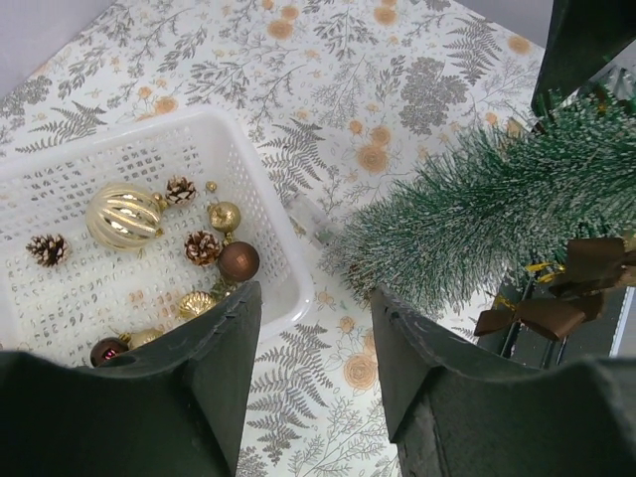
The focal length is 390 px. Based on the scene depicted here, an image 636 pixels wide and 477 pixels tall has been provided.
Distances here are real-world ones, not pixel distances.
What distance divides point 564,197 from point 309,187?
35.4 cm

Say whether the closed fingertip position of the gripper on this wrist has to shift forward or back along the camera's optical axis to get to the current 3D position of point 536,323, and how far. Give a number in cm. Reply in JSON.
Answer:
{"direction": "forward", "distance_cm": 9.1}

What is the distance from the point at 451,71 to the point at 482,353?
0.649 meters

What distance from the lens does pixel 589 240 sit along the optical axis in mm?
208

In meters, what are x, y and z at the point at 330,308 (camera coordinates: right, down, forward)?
(0.014, 0.082, 0.478)

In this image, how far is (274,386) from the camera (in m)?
0.441

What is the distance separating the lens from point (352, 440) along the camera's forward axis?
43.2 centimetres

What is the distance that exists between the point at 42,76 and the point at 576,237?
0.662 meters

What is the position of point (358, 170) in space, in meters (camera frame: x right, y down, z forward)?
(0.055, -0.101, 0.546)

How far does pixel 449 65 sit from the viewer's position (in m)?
0.631

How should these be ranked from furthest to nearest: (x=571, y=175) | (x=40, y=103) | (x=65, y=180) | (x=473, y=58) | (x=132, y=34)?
(x=473, y=58) > (x=132, y=34) > (x=40, y=103) > (x=65, y=180) > (x=571, y=175)

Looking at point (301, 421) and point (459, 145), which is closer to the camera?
point (301, 421)

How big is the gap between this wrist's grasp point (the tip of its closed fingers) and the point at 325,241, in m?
0.355

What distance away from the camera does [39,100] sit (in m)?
0.523

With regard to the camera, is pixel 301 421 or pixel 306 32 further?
pixel 306 32

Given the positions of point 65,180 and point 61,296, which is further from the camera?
point 61,296

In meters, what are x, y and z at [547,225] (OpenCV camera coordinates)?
(0.135, -0.010, 0.228)

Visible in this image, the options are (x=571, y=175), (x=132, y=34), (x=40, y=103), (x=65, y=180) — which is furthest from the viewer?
(x=132, y=34)

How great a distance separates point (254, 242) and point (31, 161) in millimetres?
240

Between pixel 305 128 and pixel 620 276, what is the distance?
0.436 m

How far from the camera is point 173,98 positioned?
1.800 feet

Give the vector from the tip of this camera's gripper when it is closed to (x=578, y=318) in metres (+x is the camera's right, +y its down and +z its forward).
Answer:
(0.158, 0.027, 0.082)

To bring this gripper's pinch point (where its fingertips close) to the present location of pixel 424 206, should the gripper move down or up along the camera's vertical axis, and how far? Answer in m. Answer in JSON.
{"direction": "up", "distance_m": 0.047}

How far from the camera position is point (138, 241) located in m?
0.427

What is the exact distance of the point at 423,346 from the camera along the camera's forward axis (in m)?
0.086

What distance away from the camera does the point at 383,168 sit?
55.1 cm

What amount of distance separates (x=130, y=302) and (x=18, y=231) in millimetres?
152
